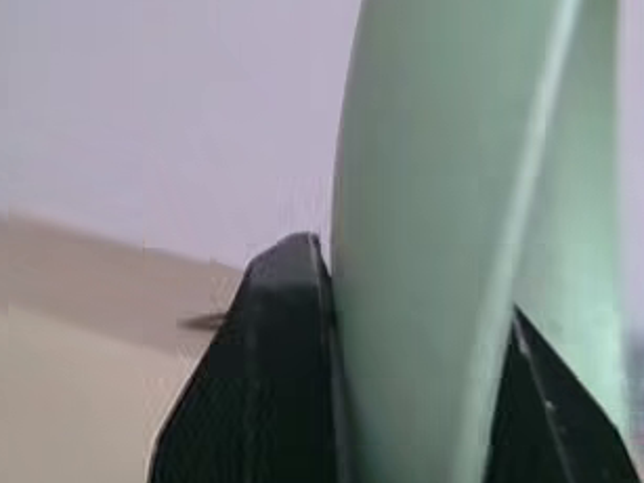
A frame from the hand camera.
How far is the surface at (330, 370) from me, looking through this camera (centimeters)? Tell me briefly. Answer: Somewhere near 6.6 cm.
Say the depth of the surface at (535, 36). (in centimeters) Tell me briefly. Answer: About 6.0 cm.
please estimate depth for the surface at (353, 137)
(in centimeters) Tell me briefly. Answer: That's 6.8 cm.
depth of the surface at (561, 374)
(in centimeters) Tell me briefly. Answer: 6.8 cm from the camera.
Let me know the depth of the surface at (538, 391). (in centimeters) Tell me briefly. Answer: Approximately 6.5 cm.
